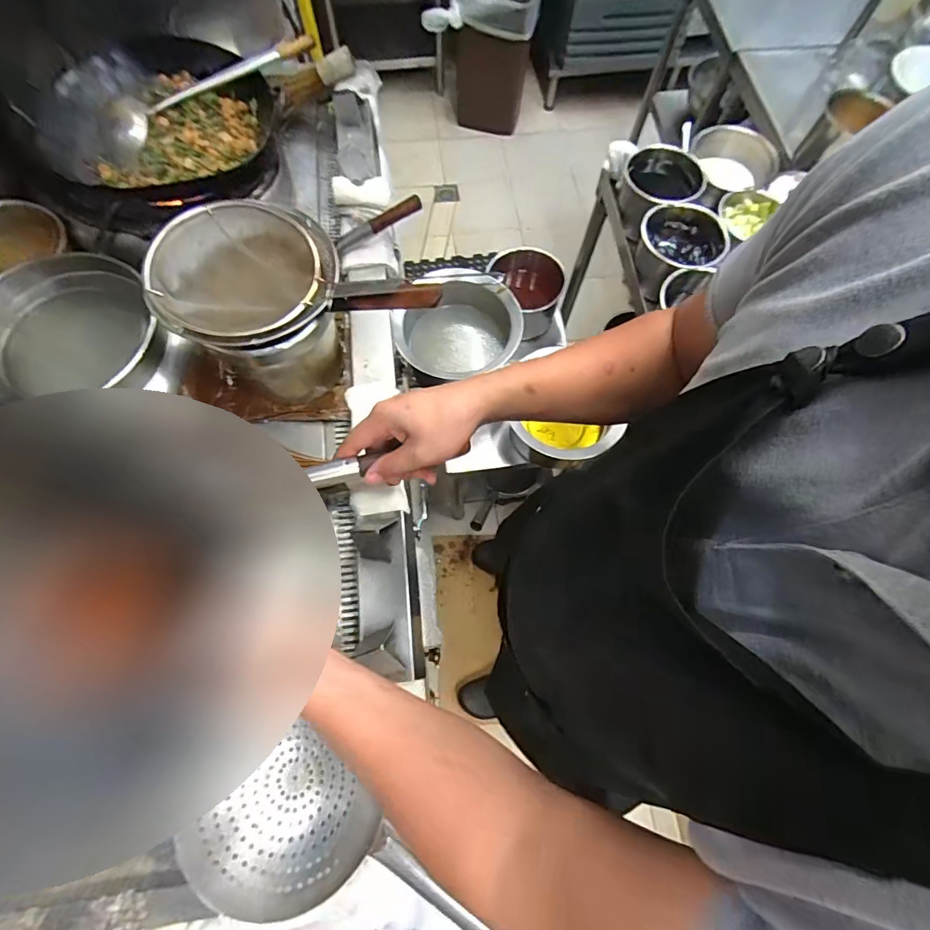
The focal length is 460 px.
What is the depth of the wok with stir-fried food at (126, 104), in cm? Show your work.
Opposite edges: (36, 128), (257, 113)
Actual span ≈ 42.6 cm
Span in the image = √((257 - 36)² + (128 - 113)²) = 222 px
Depth = focal length · actual span / span in the image = 460 · 42.6 / 222 = 88.3 cm
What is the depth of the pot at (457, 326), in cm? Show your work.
Opposite edges: (392, 326), (524, 326)
Actual span ≈ 29.4 cm
Span in the image = 524 - 392 = 132 px
Depth = focal length · actual span / span in the image = 460 · 29.4 / 132 = 102.5 cm
